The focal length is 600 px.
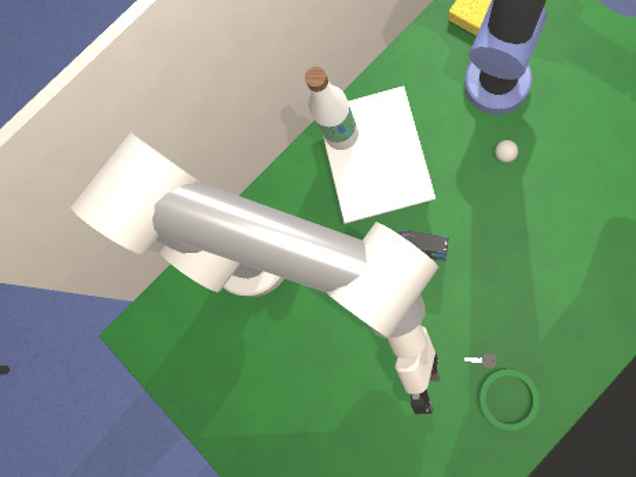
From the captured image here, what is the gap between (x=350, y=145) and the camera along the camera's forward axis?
3.395 feet

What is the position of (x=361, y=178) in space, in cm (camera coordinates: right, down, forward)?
(7.8, -10.4, 102.9)

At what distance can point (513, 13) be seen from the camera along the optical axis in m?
0.773

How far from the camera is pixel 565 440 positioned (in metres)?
1.660

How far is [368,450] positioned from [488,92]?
651mm

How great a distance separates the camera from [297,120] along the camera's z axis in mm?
1396

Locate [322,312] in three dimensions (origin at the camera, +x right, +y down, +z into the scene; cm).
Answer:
(1.0, 13.0, 106.5)

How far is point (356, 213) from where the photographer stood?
102.0 cm

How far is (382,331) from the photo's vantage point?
2.538 ft

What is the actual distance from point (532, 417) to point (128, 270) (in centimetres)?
87.3

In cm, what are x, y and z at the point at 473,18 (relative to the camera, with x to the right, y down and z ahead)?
(28.6, -40.3, 106.2)

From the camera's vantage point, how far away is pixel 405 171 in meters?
1.016

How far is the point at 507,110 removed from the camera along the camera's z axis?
1.044m

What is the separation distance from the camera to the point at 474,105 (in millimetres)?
1066
